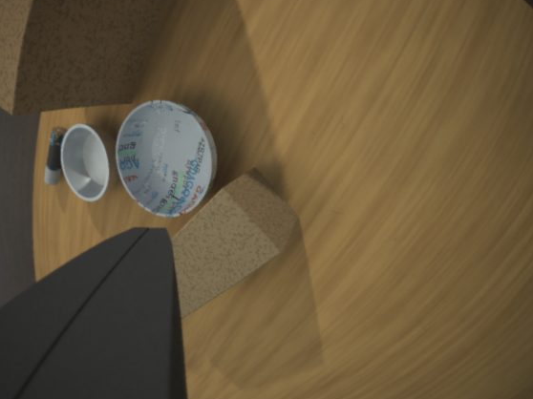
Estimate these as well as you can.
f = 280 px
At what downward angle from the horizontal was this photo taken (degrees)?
67 deg
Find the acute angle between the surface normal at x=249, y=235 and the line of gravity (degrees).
0 deg
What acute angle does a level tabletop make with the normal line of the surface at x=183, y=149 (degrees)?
90 deg
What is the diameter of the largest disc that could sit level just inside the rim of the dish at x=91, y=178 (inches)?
2.6 in
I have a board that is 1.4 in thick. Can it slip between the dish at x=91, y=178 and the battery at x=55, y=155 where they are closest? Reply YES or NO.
NO
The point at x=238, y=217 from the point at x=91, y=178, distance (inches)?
7.3 in
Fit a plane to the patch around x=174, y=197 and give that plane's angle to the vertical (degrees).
47 deg
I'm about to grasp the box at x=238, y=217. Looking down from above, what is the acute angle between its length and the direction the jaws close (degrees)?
46 deg
